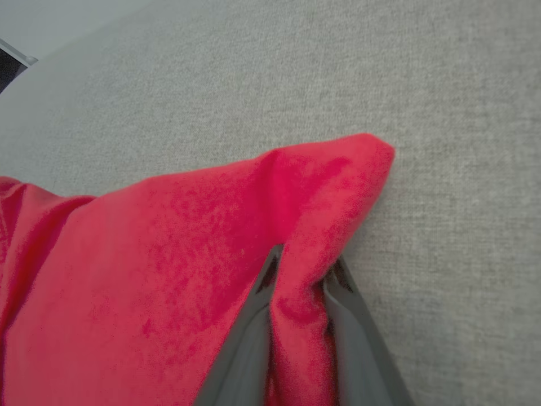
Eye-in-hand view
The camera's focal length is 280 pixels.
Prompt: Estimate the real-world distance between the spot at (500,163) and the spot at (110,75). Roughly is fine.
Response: Around 275 millimeters.

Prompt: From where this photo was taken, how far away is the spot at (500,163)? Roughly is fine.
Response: Around 86 millimeters.

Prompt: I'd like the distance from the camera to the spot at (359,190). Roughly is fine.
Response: Around 84 millimeters.

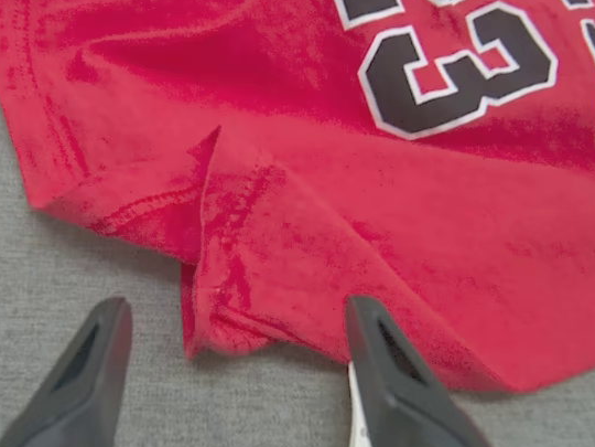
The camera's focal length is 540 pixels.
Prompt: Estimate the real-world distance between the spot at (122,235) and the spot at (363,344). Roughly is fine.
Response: Around 85 millimeters.

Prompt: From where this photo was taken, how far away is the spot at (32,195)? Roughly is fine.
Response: Around 167 millimeters.

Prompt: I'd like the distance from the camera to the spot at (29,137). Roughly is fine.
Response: Around 181 millimeters.

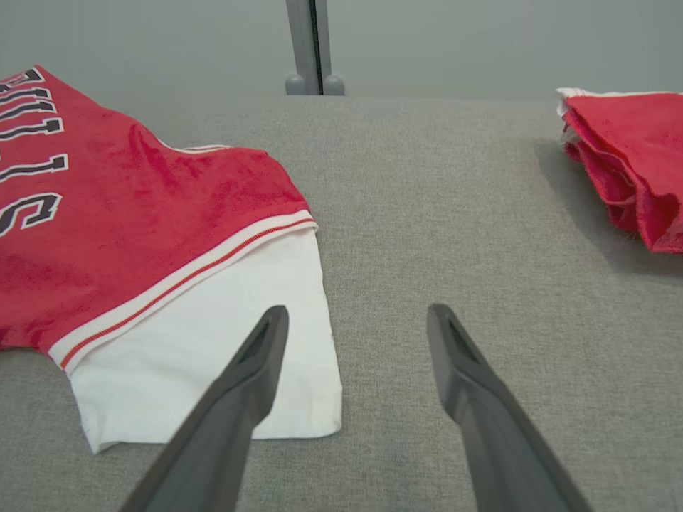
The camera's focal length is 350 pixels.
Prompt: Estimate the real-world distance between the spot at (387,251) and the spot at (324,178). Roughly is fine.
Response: Around 86 millimeters.

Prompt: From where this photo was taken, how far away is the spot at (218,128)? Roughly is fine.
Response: Around 336 millimeters.

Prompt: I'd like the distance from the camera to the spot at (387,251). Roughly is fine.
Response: Around 225 millimeters.

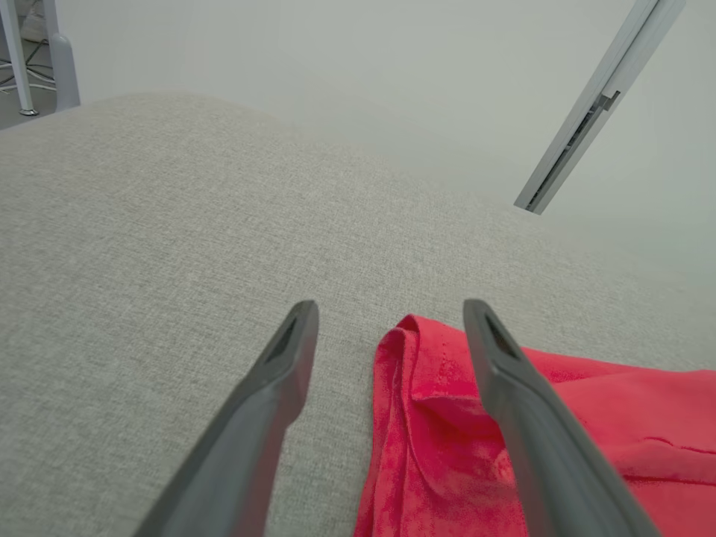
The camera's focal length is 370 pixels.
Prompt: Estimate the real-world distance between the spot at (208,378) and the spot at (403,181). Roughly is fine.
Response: Around 269 millimeters.

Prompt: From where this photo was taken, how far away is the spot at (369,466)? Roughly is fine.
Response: Around 144 millimeters.

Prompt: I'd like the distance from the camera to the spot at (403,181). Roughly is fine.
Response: Around 367 millimeters.

